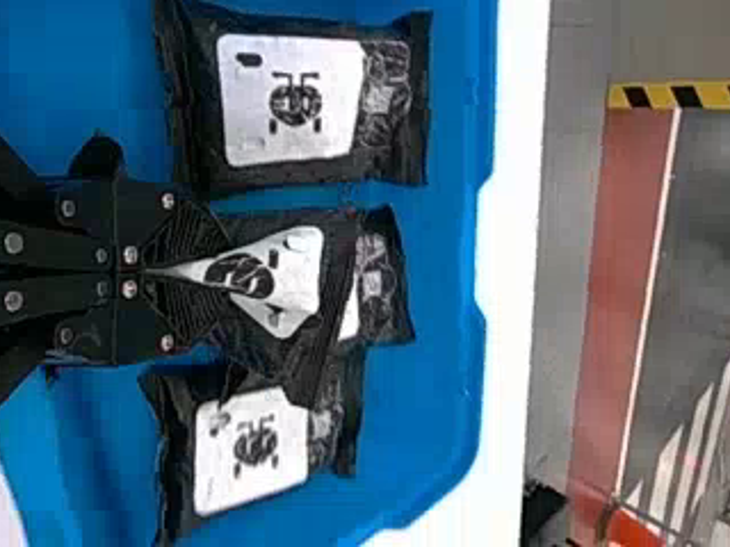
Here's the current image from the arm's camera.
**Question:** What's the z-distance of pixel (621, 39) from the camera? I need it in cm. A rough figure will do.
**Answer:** 195 centimetres

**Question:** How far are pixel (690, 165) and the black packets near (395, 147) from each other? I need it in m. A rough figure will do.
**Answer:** 3.50 metres

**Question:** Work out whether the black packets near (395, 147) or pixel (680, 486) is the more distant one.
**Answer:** pixel (680, 486)

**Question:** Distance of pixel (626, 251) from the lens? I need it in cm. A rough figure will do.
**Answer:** 264 centimetres

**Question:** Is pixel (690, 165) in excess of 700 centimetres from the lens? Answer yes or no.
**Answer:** no

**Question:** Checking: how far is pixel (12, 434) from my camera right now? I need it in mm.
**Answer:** 165 millimetres

